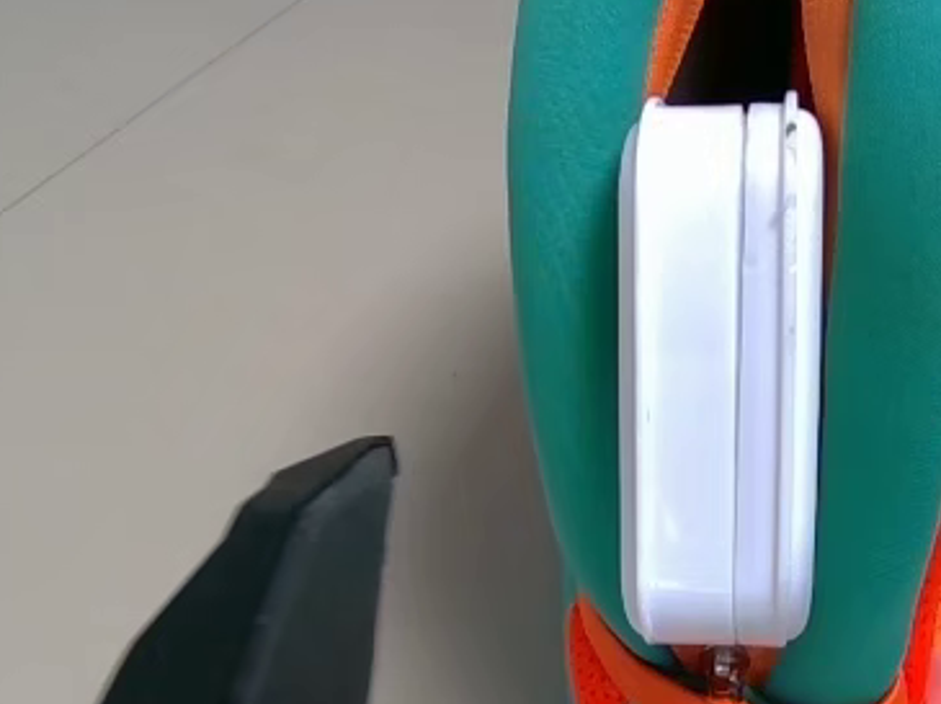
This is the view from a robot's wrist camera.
Query: Find the distance between the pencil case and the camera. In millimeters, please. A rough figure will do. Answer in a sentence.
Result: The distance from the camera to the pencil case comes out to 151 mm.
Query: The pencil case — how wide is it in reality? In millimeters, please. A rough figure will do. Answer in a sentence.
Result: Edge to edge, the pencil case spans 30 mm.
